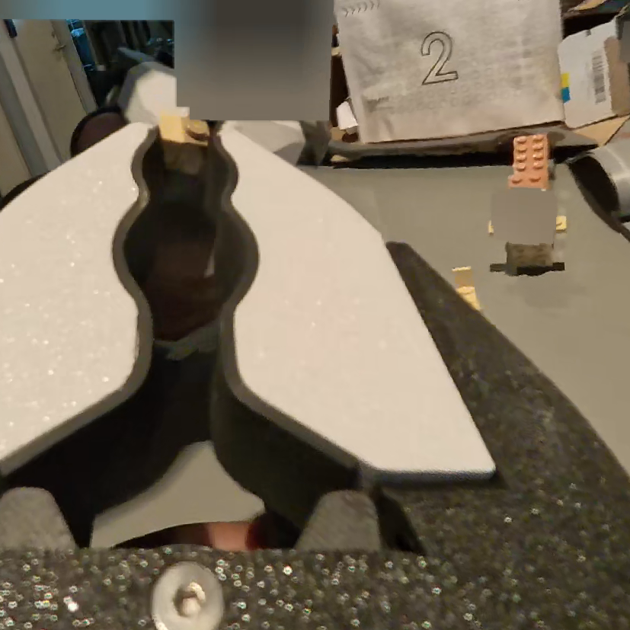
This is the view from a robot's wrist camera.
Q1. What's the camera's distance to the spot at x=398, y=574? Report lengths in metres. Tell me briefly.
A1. 0.060 m from the camera.

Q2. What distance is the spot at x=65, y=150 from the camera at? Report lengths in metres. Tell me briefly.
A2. 3.573 m or so.

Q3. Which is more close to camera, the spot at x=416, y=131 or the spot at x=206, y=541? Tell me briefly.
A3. The spot at x=206, y=541, I think.

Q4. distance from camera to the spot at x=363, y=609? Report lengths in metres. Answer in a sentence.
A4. Its depth is about 0.058 m.

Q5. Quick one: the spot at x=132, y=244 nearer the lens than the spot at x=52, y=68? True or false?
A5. True

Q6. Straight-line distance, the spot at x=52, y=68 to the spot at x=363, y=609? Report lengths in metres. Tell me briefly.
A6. Looks like 4.368 m.

